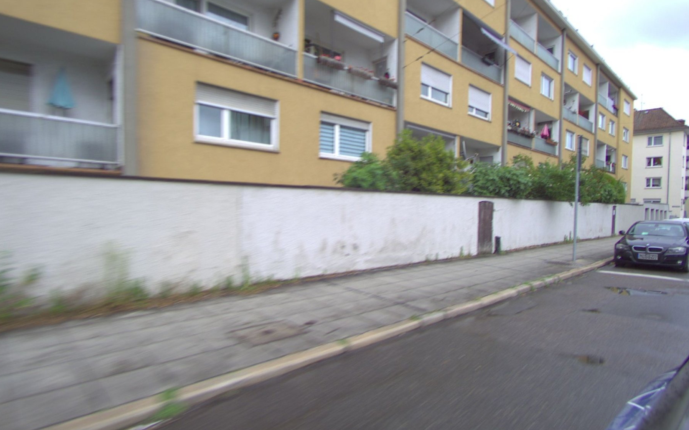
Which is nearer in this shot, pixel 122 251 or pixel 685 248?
pixel 122 251

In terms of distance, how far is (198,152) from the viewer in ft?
29.5

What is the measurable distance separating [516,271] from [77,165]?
34.3 ft

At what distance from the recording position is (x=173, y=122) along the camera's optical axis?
28.2 ft

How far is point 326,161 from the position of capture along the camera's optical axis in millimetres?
11846

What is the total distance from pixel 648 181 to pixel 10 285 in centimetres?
7122

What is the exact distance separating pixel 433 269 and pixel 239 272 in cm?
473

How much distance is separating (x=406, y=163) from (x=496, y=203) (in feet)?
15.6

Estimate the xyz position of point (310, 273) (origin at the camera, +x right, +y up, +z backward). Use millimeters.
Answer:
(-659, -1101, -7409)

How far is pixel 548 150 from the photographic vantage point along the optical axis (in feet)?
84.8

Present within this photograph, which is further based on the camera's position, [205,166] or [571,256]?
[571,256]

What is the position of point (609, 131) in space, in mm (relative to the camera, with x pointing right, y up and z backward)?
(25032, 7584, -36636)

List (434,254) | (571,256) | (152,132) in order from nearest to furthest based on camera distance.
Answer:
(152,132) < (434,254) < (571,256)

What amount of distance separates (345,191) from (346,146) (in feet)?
16.8

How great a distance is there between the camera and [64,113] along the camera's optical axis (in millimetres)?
8297

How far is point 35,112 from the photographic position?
7966mm

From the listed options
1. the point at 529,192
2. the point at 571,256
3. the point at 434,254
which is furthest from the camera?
the point at 529,192

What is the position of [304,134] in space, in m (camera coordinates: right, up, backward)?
(-1.20, 2.28, -11.22)

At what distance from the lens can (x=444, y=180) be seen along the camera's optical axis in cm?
1135

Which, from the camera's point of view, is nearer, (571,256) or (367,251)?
(367,251)

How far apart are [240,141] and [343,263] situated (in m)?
4.33

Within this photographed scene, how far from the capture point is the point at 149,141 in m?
8.23

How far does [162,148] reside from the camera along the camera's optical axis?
8433 millimetres
